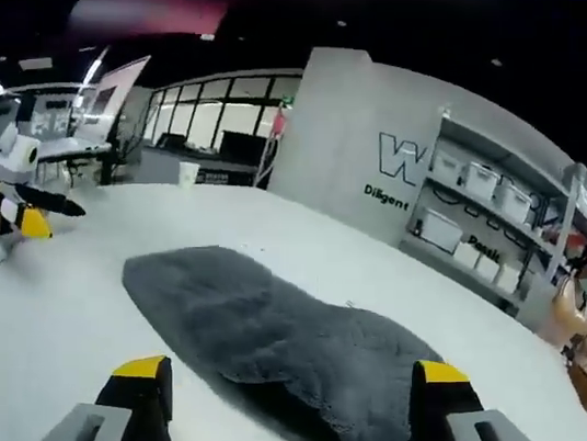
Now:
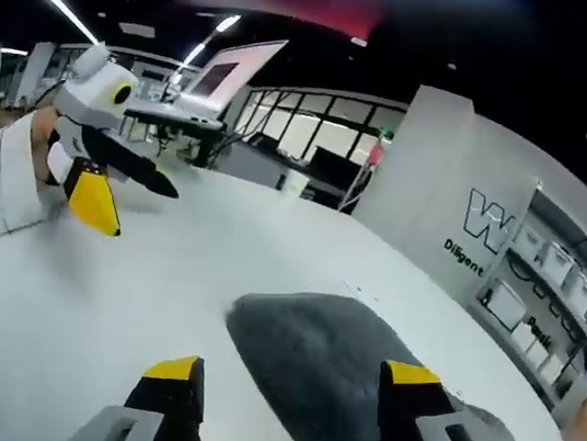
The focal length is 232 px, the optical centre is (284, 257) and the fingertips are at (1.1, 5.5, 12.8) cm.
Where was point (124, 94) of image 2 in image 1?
[34, 154]
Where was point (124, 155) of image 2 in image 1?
[43, 195]
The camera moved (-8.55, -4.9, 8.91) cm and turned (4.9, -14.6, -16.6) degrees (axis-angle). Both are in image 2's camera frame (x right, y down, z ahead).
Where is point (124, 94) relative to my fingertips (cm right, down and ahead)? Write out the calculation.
Same point in image 1: (34, 154)
Lens distortion: too large to triangulate
Depth by eye ≈ 13.5 cm
Right of the camera ≈ -14.8 cm
Down from the camera ≈ -15.0 cm
Offset = (right, down, depth) − fingertips = (-14.8, -15.0, 13.5) − (1.1, 5.5, 12.8) = (-15.9, -20.5, 0.7) cm
Between the fingers? no
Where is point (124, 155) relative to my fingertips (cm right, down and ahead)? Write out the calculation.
Same point in image 1: (43, 195)
Lens distortion: too large to triangulate
Depth by eye ≈ 19.6 cm
Right of the camera ≈ -18.0 cm
Down from the camera ≈ -11.5 cm
Offset = (right, down, depth) − fingertips = (-18.0, -11.5, 19.6) − (1.1, 5.5, 12.8) = (-19.1, -17.0, 6.8) cm
Between the fingers? no
